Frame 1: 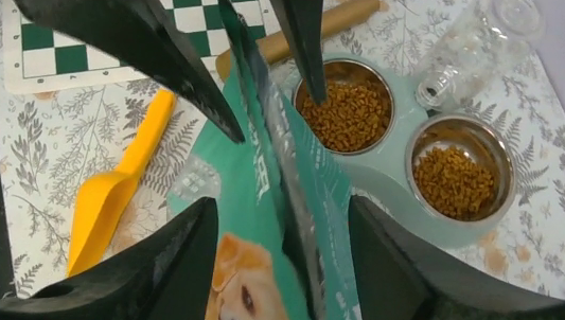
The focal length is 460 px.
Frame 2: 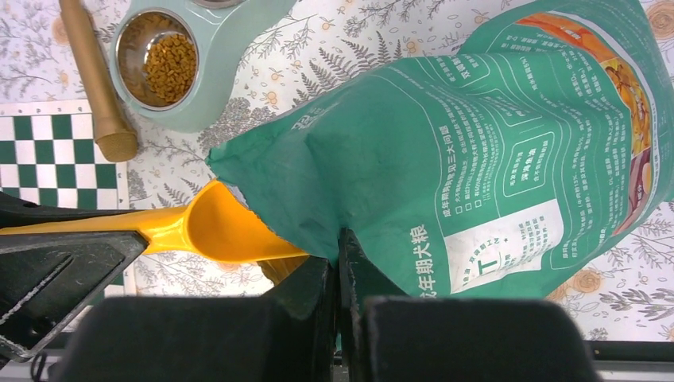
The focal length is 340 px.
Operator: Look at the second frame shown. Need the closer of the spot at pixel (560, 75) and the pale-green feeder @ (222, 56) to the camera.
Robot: The spot at pixel (560, 75)
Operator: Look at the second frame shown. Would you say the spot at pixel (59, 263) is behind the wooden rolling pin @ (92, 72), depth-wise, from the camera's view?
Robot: No
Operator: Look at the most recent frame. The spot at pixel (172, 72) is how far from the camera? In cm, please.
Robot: 43.8 cm
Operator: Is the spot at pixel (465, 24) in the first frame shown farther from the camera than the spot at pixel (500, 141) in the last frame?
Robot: Yes
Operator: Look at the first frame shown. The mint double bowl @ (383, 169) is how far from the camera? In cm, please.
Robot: 50.6 cm
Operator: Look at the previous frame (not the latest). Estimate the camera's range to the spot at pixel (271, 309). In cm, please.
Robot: 22.4 cm
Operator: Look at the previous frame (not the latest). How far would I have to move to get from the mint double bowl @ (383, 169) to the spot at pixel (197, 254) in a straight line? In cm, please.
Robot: 41.1 cm
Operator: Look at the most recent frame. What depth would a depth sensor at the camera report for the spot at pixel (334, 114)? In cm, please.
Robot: 15.7 cm
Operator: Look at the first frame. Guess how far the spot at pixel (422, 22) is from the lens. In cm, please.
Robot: 62.6 cm
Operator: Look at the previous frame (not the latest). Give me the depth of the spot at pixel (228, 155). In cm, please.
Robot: 27.9 cm
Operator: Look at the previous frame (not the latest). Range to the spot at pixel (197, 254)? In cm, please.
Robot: 11.7 cm
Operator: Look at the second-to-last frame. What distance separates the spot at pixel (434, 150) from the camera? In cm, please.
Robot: 55.6 cm
